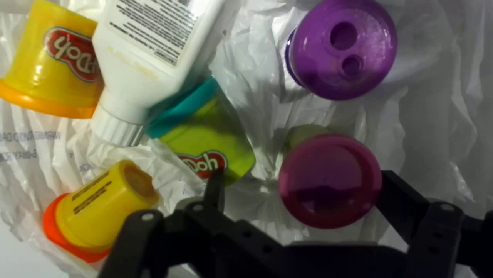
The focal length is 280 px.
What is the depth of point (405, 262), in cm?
7.7
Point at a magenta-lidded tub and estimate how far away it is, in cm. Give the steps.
Pixel: (331, 181)
Opposite edges: (278, 181), (382, 181)
Size in pixels = 382 − 278 = 104 px
Real size ≈ 5.2 cm
Depth = focal length × real size / size in pixels = 280 × 5.2 / 104 = 14.0 cm
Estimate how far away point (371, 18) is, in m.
0.119
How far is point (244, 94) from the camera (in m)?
0.169
